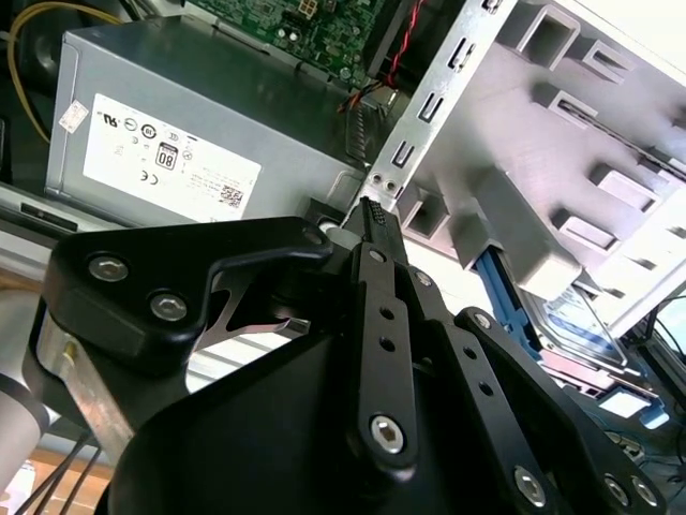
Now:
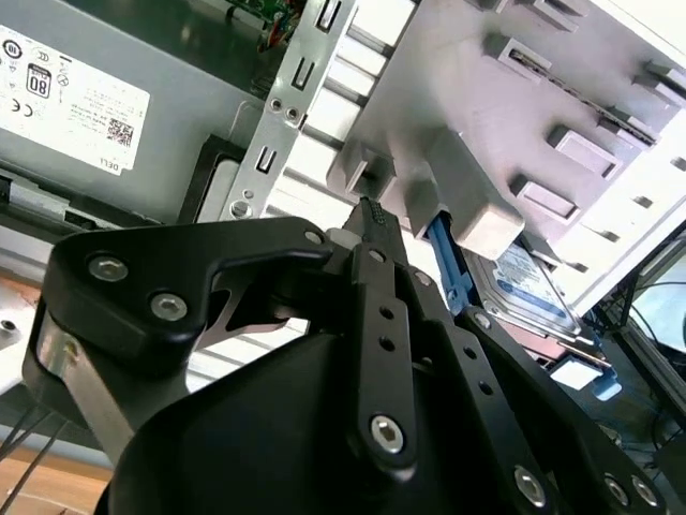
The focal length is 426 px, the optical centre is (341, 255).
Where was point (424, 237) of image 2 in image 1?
[473, 269]
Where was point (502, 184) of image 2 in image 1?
[544, 218]
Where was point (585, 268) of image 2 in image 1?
[622, 294]
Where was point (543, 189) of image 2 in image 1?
[585, 223]
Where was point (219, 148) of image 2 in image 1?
[318, 211]
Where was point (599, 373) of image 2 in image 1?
[647, 404]
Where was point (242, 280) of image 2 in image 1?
on the gripper
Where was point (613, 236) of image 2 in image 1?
[650, 264]
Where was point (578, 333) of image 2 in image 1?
[625, 364]
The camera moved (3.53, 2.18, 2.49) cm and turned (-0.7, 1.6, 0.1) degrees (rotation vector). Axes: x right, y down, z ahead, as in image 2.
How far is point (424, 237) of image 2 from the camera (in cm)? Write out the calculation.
Match in image 1: (473, 269)
Lens distortion: small
Without the rotation = (473, 269) rotated by (0.7, -1.6, -0.1) degrees = (460, 263)
Parallax in x = 460 - 424 = 36 px
Pixels from centre = 460 - 341 = 119 px
Depth = (focal length * move right - pixels from centre * move ahead) / parallax = (426 * 3.53 - 119 * 2.49) / 36 = (1503.78 - 296.31) / 36 = 1207.47 / 36 = 33.5 cm
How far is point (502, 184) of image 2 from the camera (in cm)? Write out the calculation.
Match in image 1: (544, 218)
Lens distortion: small
Without the rotation = (544, 218) rotated by (0.7, -1.6, -0.1) degrees = (530, 213)
Parallax in y = 213 - 184 = 29 px
Pixels from centre = 213 - 255 = -42 px
Depth = (focal length * move down - pixels from centre * move ahead) / parallax = (426 * 2.18 - (-42) * 2.49) / 29 = (928.68 - (-104.58)) / 29 = 1033.26 / 29 = 35.6 cm
